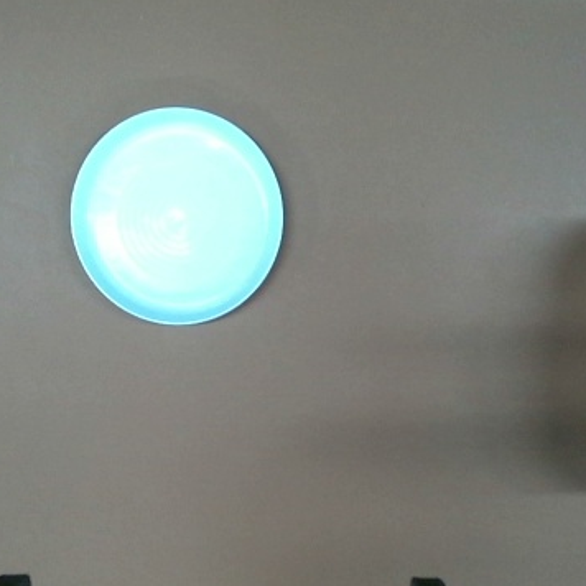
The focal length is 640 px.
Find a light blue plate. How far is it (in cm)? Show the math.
Location: (176, 196)
Edges: (176, 107), (176, 323)
Apparent size = 323 - 107 = 216 px
Physical size ≈ 18.5 cm
Distance = focal length · physical size / apparent size = 640 · 18.5 / 216 = 54.8 cm
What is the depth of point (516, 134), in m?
0.560
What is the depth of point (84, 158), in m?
0.566
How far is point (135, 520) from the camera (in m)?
0.615
